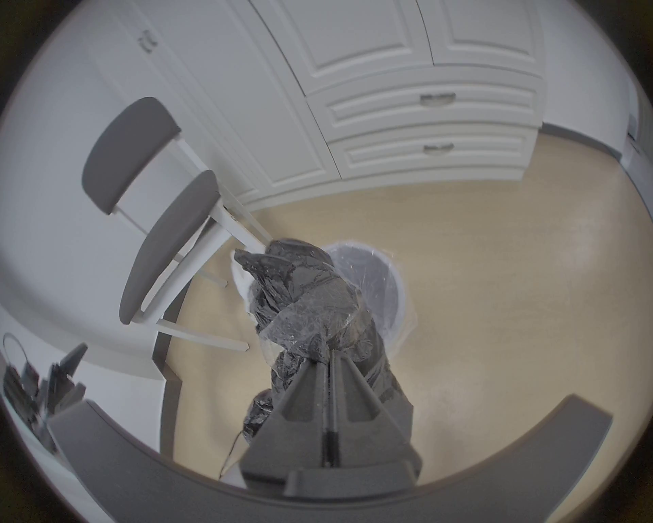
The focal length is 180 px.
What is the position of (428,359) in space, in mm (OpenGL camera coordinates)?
(259, -246, -373)

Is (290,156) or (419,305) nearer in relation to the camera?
(419,305)

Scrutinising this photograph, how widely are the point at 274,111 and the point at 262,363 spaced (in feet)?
2.913

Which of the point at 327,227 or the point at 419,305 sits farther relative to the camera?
the point at 327,227

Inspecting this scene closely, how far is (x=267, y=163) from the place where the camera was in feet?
2.329

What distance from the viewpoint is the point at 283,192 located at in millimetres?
880

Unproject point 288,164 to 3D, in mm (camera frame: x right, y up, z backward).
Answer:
(-166, 427, -705)

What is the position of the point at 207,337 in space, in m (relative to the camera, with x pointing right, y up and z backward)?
(-0.366, -0.233, -0.452)

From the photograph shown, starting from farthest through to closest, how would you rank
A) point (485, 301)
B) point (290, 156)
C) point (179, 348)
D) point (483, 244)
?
1. point (179, 348)
2. point (290, 156)
3. point (483, 244)
4. point (485, 301)

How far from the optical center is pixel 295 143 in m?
0.605

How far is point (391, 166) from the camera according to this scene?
2.045 feet

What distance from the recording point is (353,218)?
0.703 m

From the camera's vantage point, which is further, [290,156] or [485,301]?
[290,156]

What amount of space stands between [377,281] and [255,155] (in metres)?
0.739

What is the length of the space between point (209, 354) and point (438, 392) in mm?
875

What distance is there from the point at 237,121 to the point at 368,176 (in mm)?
591

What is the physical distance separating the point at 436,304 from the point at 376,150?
1.843ft

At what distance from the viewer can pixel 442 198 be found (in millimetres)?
581

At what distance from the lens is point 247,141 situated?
2.014ft

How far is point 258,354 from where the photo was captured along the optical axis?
56.8cm

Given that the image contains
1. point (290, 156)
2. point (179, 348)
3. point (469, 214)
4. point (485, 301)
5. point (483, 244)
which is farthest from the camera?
point (179, 348)

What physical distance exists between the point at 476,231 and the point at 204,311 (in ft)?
4.072

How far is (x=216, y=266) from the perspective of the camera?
945 mm
